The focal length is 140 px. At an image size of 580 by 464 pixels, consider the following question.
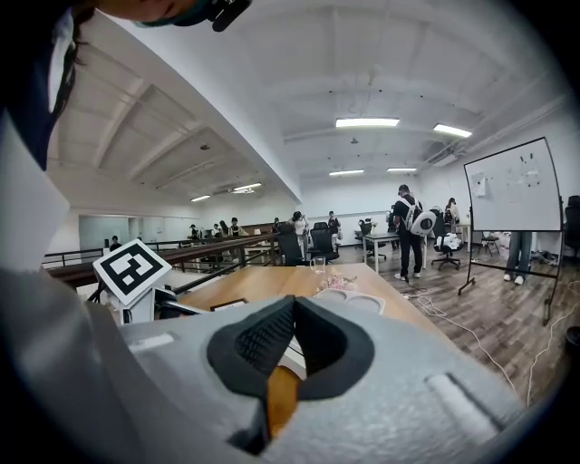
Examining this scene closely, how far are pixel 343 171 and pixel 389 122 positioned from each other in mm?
3122

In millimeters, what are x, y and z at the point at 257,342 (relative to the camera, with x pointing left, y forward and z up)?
(19, 62, -63)

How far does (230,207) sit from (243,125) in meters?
4.782

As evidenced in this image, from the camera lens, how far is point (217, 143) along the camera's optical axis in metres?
3.087

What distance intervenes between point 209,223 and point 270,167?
4.670 meters

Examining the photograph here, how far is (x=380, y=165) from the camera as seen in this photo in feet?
15.768

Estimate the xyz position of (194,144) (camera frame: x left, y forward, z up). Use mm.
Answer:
(2625, 2893, 2256)

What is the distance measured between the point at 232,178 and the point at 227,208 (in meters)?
1.382

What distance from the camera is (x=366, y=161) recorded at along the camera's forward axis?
475.5 cm

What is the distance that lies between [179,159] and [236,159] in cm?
187.0

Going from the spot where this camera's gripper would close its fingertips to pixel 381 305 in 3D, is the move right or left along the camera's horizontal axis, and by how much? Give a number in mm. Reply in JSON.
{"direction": "right", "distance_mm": 246}

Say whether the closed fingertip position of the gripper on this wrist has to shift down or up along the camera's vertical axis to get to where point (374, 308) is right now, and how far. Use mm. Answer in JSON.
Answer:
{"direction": "down", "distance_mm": 157}

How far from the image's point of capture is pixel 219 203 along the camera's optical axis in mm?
5735

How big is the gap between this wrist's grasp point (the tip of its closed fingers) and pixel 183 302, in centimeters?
69.3

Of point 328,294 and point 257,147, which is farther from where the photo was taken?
point 257,147

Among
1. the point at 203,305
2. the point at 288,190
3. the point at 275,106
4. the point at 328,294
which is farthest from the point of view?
the point at 288,190

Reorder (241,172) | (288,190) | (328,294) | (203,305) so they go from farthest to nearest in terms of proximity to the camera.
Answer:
(241,172)
(288,190)
(203,305)
(328,294)

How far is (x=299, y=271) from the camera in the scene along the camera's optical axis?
3.139ft

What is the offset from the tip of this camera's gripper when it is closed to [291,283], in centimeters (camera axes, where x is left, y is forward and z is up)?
(-0.4, 63.7, -25.8)

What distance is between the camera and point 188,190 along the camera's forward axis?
17.351 ft

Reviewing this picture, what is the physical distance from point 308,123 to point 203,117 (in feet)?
9.200

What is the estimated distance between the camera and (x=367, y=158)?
4511 mm

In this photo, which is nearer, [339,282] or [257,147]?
[339,282]

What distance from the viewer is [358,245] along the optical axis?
5.315m

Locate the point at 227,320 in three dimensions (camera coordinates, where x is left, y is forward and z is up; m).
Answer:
(0.036, 0.065, -0.052)

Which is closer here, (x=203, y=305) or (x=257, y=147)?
(x=203, y=305)

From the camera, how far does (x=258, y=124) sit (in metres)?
1.894
